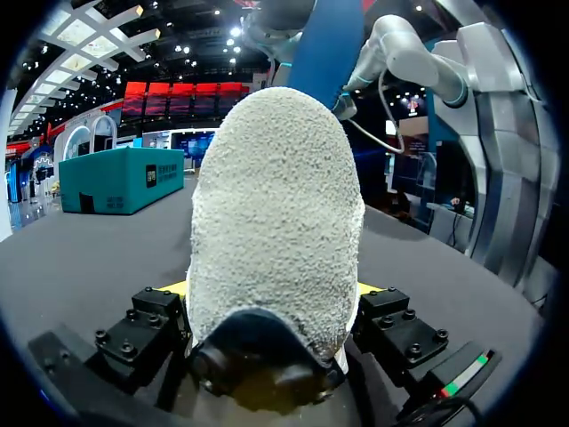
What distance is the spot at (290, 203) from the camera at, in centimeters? 5.5cm.
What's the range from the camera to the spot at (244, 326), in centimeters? 4.6cm.
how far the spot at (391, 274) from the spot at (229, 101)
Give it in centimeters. 612.4cm.
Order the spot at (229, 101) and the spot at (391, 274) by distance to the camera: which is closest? The spot at (391, 274).
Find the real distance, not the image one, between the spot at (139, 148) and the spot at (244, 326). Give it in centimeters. 42.6cm.
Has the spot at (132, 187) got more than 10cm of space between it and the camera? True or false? True.
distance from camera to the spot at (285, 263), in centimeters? 5.2cm.
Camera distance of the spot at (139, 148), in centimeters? 30.6cm.
